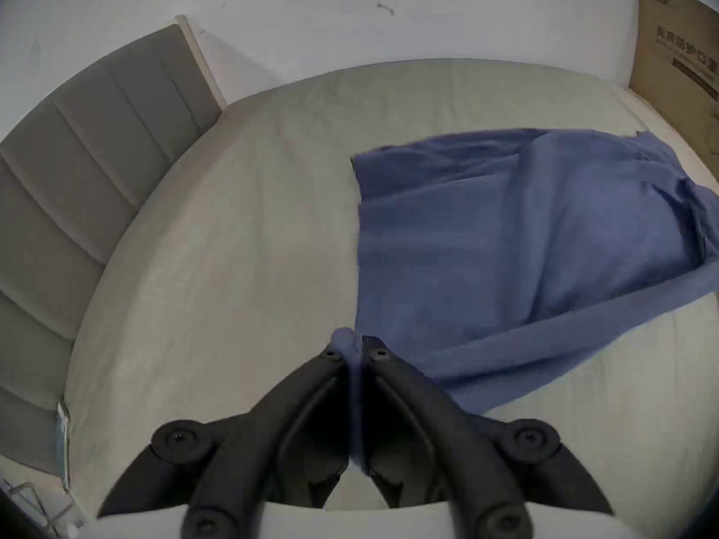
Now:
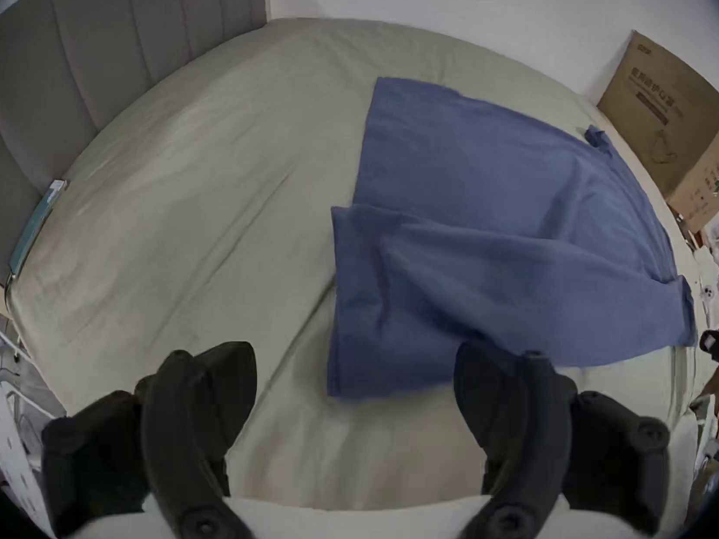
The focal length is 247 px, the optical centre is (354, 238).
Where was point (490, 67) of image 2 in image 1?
[495, 105]
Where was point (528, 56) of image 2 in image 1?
[531, 53]
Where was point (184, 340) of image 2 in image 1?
out of view
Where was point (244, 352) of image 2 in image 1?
on the gripper
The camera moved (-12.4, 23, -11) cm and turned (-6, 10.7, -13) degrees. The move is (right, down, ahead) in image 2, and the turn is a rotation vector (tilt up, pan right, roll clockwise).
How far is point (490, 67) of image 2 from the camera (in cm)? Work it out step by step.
Match in image 1: (495, 105)
Lens distortion: too large to triangulate
Depth ≈ 49.1 cm
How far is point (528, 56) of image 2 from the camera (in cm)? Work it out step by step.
Match in image 1: (531, 53)
Lens distortion: too large to triangulate
Depth ≈ 65.3 cm
